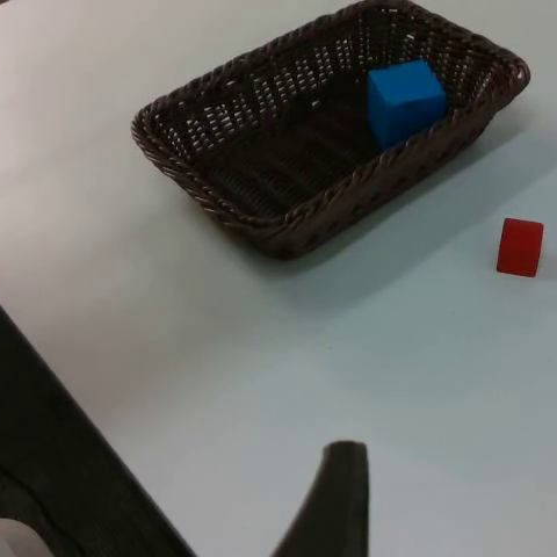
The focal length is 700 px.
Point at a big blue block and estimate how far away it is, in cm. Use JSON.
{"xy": [407, 101], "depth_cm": 55.9}
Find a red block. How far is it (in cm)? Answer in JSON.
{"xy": [521, 240], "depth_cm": 50.2}
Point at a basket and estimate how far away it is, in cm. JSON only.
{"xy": [266, 138], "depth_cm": 63.0}
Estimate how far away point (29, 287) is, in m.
0.536
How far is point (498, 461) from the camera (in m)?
0.422
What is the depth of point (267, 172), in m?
0.599
